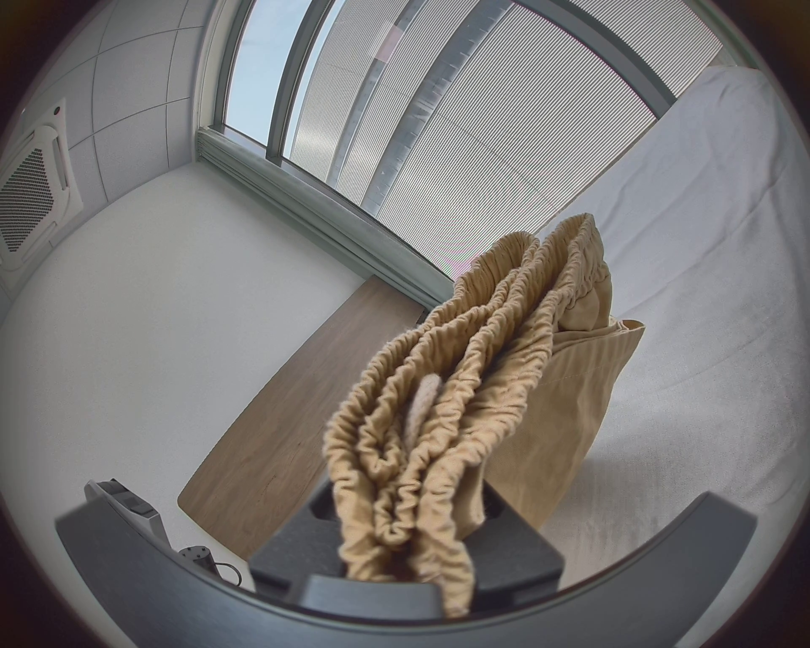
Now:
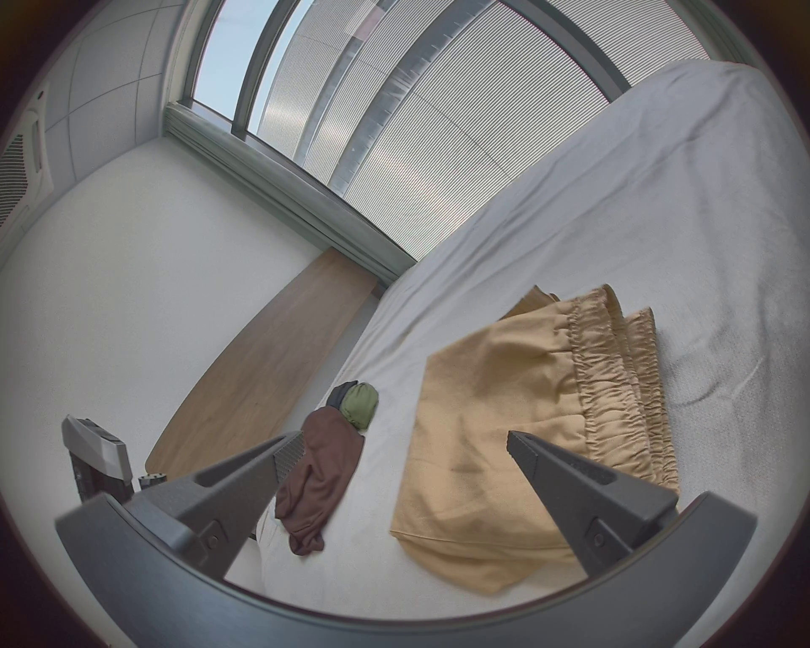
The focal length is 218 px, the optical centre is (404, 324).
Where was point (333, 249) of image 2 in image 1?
[375, 277]
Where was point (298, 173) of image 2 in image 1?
[335, 198]
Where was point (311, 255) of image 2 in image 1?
[354, 283]
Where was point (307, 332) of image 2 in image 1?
[351, 367]
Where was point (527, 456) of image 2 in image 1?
on the gripper
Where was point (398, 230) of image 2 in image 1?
[440, 254]
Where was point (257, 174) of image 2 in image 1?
[291, 201]
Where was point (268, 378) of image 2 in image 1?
[312, 418]
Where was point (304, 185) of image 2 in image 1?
[340, 211]
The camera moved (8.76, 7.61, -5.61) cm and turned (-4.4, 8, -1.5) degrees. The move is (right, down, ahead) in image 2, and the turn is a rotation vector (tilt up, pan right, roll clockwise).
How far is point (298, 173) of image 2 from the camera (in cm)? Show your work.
Same point in image 1: (335, 198)
Lens distortion: too large to triangulate
Depth ≈ 112.0 cm
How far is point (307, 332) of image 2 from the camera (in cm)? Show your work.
Same point in image 1: (351, 367)
Lens distortion: small
With the camera's turn undone = (351, 367) rotated by (4.4, -8, 1.5) degrees = (317, 350)
Shift in y = 350 - 332 = 18 px
Pixels from centre = 350 - 324 = 26 px
Depth = (focal length · move down - pixels from centre · move ahead) / shift = (218 · 7.61 - 26 · (-5.61)) / 18 = (1658.98 - (-145.86)) / 18 = 1804.84 / 18 = 100.3 cm
